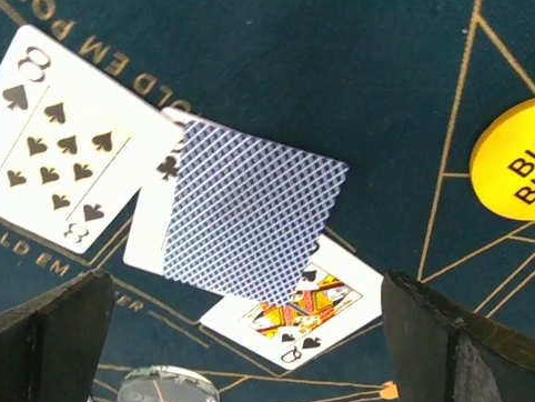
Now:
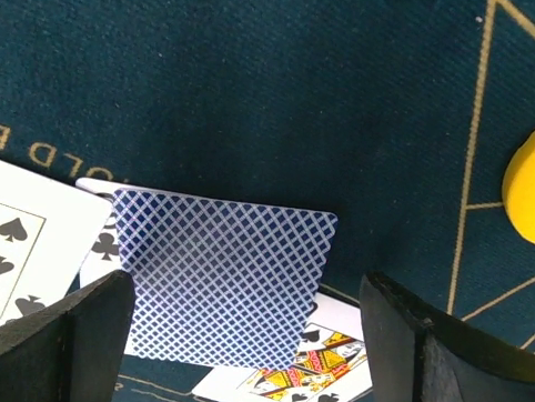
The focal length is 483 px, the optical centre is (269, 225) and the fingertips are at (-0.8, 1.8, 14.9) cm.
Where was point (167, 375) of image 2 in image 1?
[183, 300]
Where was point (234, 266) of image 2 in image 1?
[262, 199]
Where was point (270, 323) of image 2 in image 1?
[279, 258]
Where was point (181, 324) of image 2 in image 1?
[208, 249]
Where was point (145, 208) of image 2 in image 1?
[207, 139]
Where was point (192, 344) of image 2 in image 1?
[212, 270]
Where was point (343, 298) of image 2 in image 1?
[341, 243]
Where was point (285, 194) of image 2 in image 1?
[313, 143]
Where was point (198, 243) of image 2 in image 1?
[239, 175]
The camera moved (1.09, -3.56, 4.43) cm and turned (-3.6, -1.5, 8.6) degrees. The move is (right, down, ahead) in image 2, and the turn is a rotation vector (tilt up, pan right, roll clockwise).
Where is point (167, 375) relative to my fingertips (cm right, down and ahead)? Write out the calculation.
Match in image 1: (183, 300)
Lens distortion: small
Corrected for the turn = (183, 300) rotated by (3.6, 1.5, -8.6) degrees = (206, 280)
Parallax in y = 280 − 375 = -95 px
Pixels from centre = 280 − 225 = 55 px
Depth = (focal length × move down − pixels from centre × move ahead) ÷ parallax = (483 × (-3.56) − 55 × 4.43) ÷ (-95) = (-1719.48 − 243.65) ÷ (-95) = -1963.13 ÷ (-95) = 20.7 cm
Right of the camera = (x − centre x) × depth ÷ focal length = (167 − 269) × 20.7 ÷ 483 = -4.4 cm
Down from the camera = (y − centre y) × depth ÷ focal length = (375 − 225) × 20.7 ÷ 483 = 6.4 cm
Offset = (right, down, depth) − fingertips = (-4.4, 6.4, 20.7) − (-0.8, 1.8, 14.9) = (-3.6, 4.6, 5.8) cm
Is that point where the fingertips would close? no
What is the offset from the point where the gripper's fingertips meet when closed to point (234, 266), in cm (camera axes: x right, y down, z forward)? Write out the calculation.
Match in image 1: (262, 199)
Lens distortion: small
Corrected for the turn = (262, 199) rotated by (3.6, 1.5, -8.6) degrees = (268, 169)
Parallax in y = 169 − 266 = -97 px
Pixels from centre = 169 − 225 = -56 px
Depth = (focal length × move down − pixels from centre × move ahead) ÷ parallax = (483 × (-3.56) − (-56) × 4.43) ÷ (-97) = (-1719.48 − (-248.08)) ÷ (-97) = -1471.4 ÷ (-97) = 15.2 cm
Right of the camera = (x − centre x) × depth ÷ focal length = (234 − 269) × 15.2 ÷ 483 = -1.1 cm
Down from the camera = (y − centre y) × depth ÷ focal length = (266 − 225) × 15.2 ÷ 483 = 1.3 cm
Offset = (right, down, depth) − fingertips = (-1.1, 1.3, 15.2) − (-0.8, 1.8, 14.9) = (-0.3, -0.5, 0.3) cm
Is that point where the fingertips would close? maybe
